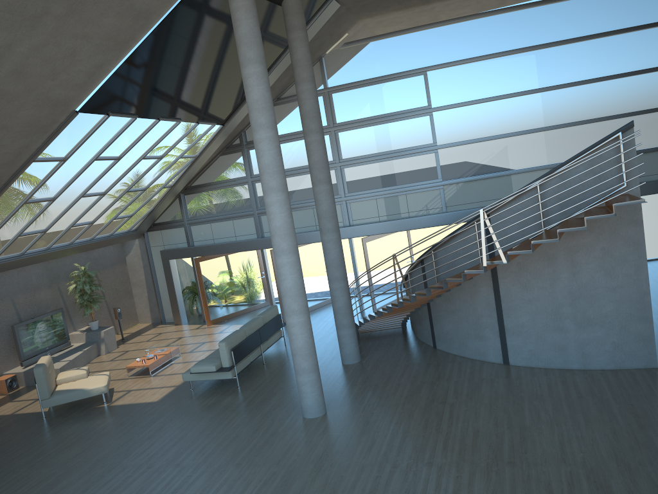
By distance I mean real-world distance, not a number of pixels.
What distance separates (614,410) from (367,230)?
7812mm

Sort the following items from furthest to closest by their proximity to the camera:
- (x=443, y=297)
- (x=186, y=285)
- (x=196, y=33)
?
(x=186, y=285), (x=443, y=297), (x=196, y=33)

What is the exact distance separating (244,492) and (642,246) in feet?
21.1

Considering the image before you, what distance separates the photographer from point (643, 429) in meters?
6.80

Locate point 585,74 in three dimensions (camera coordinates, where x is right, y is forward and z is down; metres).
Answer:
(5.90, 13.11, -3.97)

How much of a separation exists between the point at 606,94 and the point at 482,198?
11.8 ft

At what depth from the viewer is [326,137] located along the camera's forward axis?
14.5 meters

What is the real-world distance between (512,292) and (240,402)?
4.94 m

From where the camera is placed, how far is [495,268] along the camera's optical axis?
9329 mm

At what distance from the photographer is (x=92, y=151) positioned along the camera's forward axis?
34.6 feet

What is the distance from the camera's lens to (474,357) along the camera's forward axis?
10037mm

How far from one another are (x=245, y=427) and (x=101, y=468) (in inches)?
82.9

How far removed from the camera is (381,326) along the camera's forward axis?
1223 centimetres

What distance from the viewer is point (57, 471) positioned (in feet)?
27.4

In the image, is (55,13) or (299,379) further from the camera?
(299,379)

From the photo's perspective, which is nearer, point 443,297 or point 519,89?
point 443,297

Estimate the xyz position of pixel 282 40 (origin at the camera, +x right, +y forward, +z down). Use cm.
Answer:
(-95, 1167, -422)

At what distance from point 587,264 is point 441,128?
20.2ft

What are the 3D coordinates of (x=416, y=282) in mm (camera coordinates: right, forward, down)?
(1730, 11238, 691)

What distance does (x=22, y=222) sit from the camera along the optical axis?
1130 centimetres

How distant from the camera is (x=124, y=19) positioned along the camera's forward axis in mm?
7823

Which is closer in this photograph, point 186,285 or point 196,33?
point 196,33

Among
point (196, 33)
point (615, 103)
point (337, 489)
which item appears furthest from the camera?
point (615, 103)
